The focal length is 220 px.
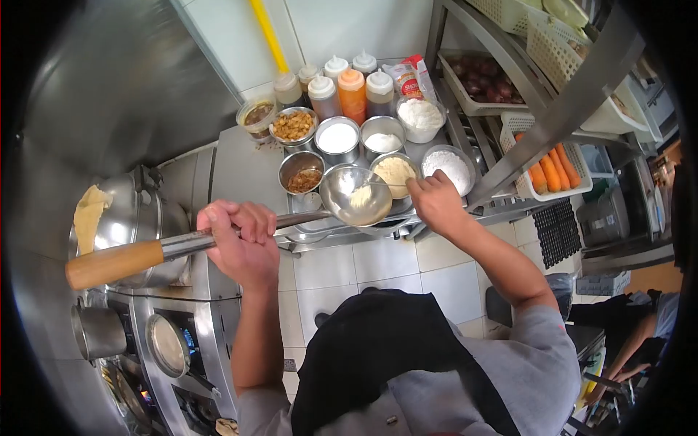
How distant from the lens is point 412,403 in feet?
0.526

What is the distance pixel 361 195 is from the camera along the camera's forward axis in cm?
47.4

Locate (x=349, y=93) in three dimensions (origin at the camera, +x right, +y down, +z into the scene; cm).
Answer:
(0.3, -32.1, 52.0)

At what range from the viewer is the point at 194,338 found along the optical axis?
0.614m

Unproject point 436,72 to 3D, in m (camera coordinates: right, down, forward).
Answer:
(0.302, -0.497, 0.612)

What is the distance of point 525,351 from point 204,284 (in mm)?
910

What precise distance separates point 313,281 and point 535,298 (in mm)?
1285

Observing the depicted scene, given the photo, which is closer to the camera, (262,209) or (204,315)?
(262,209)

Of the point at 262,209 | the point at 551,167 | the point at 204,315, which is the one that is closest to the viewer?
the point at 262,209

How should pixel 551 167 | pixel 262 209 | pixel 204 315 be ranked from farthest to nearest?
pixel 204 315 → pixel 551 167 → pixel 262 209

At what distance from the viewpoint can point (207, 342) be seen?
62.8cm

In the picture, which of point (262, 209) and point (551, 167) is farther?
point (551, 167)

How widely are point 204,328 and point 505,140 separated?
1.196 metres

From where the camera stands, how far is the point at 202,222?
19.4 cm

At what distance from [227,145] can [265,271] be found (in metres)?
0.661

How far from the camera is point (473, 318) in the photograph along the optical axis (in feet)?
3.947

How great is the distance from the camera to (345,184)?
17.60 inches

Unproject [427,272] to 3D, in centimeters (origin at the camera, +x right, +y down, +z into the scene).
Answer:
(50.0, 35.6, 133.2)

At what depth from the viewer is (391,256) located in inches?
55.11

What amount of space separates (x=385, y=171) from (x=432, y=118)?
0.777 feet

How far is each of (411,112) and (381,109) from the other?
98mm

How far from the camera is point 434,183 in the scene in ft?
1.253
